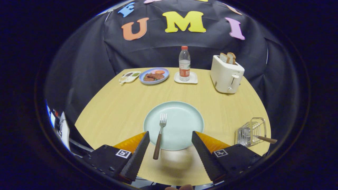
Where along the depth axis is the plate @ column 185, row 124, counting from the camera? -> The estimated depth of the plate @ column 185, row 124 from the camera is 277mm.
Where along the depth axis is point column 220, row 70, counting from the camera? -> The estimated depth of point column 220, row 70 from the camera is 326mm.
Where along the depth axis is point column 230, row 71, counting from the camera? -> The estimated depth of point column 230, row 71 from the camera is 285mm.
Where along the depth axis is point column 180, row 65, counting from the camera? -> The estimated depth of point column 180, row 65 from the camera is 421mm.
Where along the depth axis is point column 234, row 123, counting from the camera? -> The estimated depth of point column 234, row 123 from the camera is 249mm.
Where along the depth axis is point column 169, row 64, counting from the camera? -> The estimated depth of point column 169, row 64 from the camera is 747mm.
